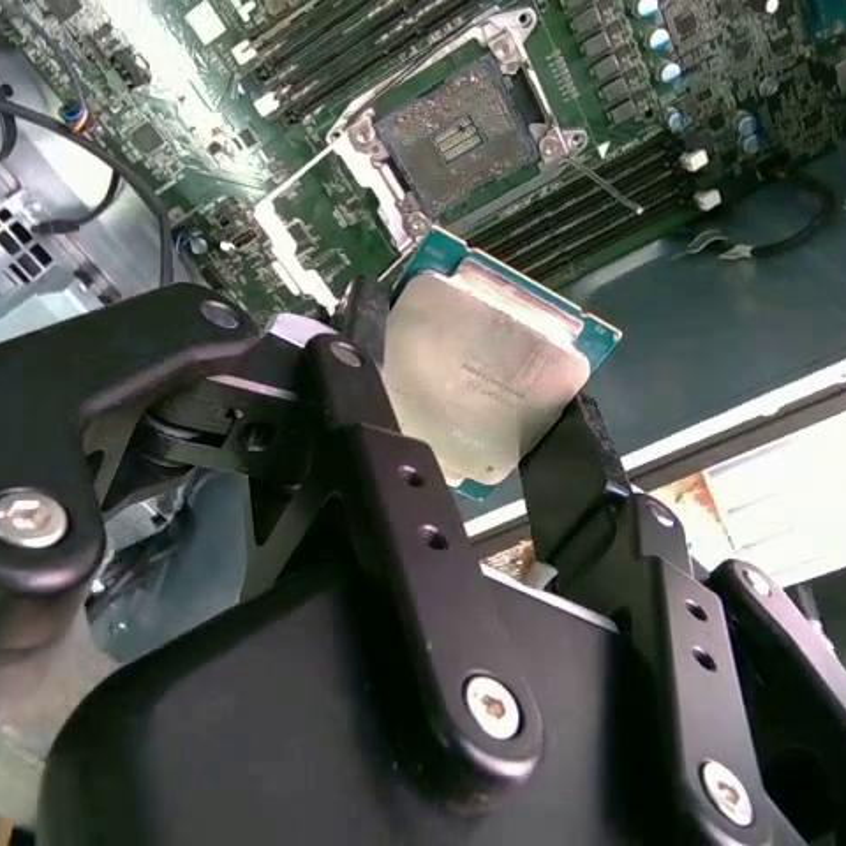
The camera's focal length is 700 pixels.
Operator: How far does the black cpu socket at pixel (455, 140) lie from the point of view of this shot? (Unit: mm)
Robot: 315 mm
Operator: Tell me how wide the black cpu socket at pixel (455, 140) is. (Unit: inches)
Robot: 2.2 in
